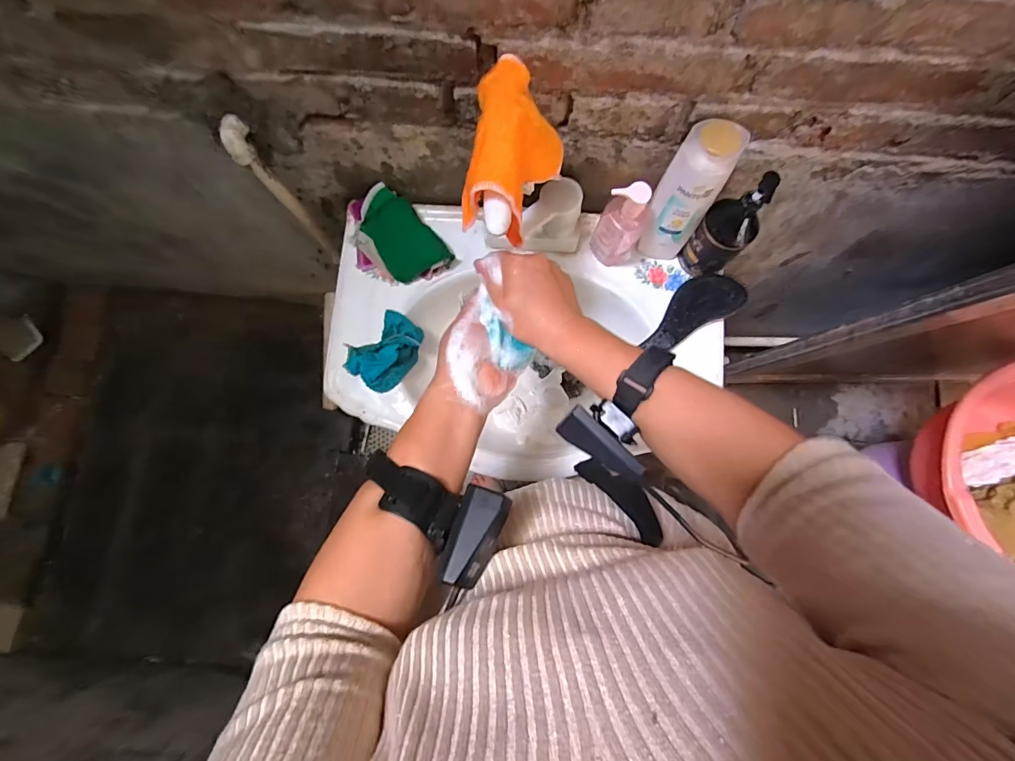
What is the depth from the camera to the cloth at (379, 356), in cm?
64.2
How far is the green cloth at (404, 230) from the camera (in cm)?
66.5
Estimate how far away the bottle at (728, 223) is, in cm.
57.9
